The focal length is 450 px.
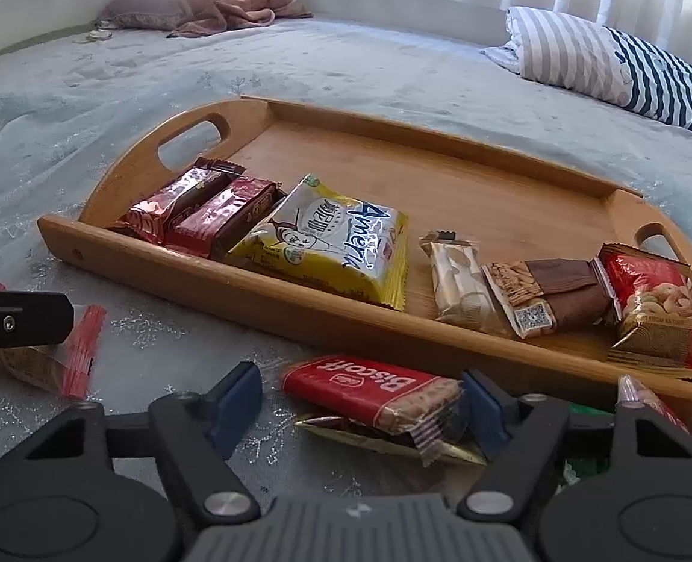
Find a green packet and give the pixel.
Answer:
(583, 467)

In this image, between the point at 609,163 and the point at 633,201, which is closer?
the point at 633,201

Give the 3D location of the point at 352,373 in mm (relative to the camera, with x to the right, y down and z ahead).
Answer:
(2, 31, 149)

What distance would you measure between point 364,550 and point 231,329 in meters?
0.150

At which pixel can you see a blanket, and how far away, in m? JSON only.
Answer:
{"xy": [209, 6], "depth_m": 0.920}

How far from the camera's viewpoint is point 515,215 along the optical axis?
0.967ft

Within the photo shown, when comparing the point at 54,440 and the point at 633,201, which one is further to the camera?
the point at 633,201

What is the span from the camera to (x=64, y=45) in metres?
0.792

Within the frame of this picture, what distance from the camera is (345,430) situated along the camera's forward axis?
0.463 feet

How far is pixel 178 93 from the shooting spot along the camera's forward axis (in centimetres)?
41.3

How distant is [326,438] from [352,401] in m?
0.022

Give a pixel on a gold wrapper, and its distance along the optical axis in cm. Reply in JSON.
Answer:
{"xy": [366, 434], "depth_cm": 14.0}

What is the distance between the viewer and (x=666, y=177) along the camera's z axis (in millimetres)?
368

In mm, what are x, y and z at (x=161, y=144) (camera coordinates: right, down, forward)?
(-122, -88, 268)

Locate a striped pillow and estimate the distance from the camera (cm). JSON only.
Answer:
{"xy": [637, 76], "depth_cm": 92.1}

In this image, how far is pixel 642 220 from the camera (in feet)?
0.937

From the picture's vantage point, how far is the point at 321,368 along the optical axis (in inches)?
6.11

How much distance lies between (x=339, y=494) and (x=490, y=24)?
1636mm

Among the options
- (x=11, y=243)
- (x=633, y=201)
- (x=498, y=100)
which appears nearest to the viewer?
(x=11, y=243)

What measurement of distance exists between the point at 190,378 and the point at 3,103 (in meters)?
0.461

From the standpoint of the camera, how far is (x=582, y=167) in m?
0.412

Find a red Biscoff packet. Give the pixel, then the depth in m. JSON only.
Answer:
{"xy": [366, 386], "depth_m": 0.141}

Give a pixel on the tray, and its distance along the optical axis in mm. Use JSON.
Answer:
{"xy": [306, 314], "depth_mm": 176}
